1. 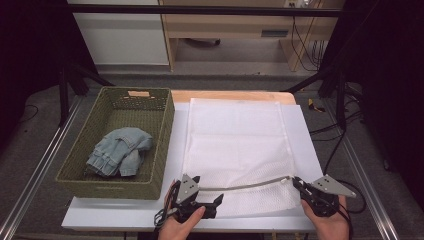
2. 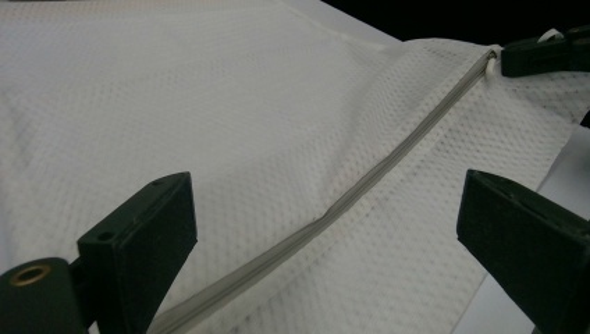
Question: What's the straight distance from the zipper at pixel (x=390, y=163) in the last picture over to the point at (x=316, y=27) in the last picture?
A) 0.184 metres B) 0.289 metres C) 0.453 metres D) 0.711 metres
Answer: B) 0.289 metres

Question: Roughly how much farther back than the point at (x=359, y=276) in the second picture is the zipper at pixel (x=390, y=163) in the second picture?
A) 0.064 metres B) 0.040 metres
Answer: A) 0.064 metres

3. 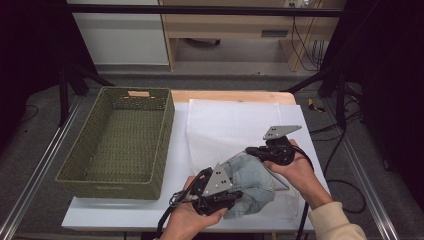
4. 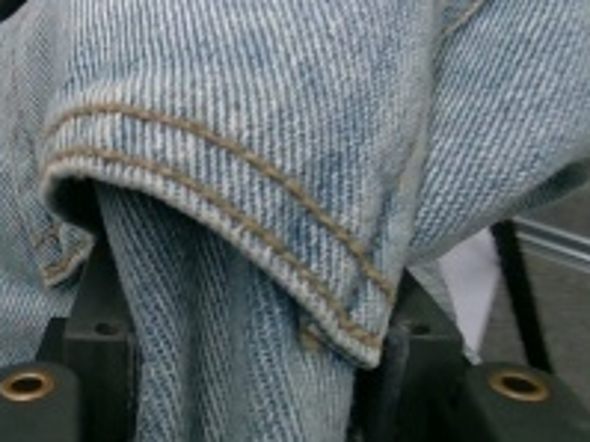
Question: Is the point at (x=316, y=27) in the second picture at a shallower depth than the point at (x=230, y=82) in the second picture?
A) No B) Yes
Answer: A) No

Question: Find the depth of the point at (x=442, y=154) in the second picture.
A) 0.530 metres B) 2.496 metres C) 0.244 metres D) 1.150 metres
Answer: C) 0.244 metres

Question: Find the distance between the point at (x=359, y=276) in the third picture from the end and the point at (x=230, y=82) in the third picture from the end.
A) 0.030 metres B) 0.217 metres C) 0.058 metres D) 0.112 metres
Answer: B) 0.217 metres

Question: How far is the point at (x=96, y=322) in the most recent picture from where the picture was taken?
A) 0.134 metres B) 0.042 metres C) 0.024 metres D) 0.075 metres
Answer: D) 0.075 metres

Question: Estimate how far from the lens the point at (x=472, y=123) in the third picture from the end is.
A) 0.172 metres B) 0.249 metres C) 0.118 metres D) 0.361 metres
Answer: B) 0.249 metres

